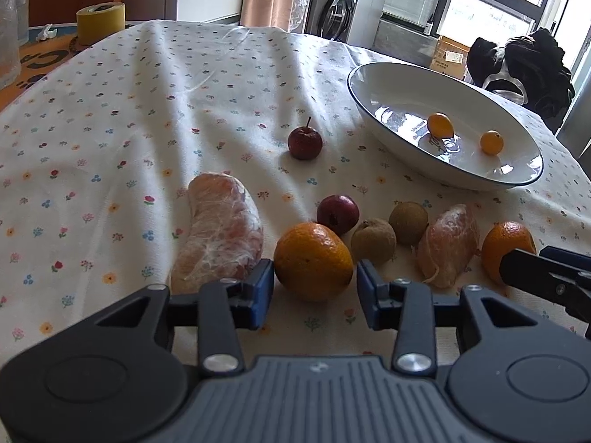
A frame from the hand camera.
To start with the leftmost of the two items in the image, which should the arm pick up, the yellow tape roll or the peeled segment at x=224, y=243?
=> The yellow tape roll
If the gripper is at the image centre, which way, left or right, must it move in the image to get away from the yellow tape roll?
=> Right
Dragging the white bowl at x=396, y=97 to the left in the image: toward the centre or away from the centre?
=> Toward the centre
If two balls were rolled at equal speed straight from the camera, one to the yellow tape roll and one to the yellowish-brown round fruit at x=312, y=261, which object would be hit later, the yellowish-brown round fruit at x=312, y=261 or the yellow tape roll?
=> The yellow tape roll
